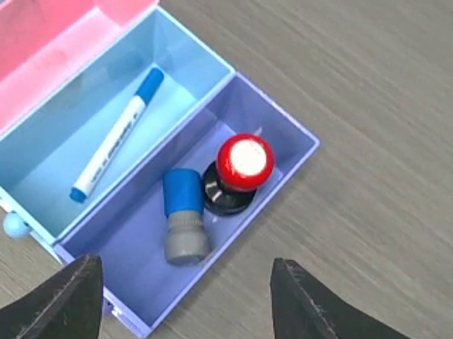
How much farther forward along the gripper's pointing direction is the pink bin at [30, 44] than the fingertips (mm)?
~283 mm
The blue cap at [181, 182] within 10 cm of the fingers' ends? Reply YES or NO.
NO
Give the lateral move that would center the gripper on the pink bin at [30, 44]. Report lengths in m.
Left: 0.12 m
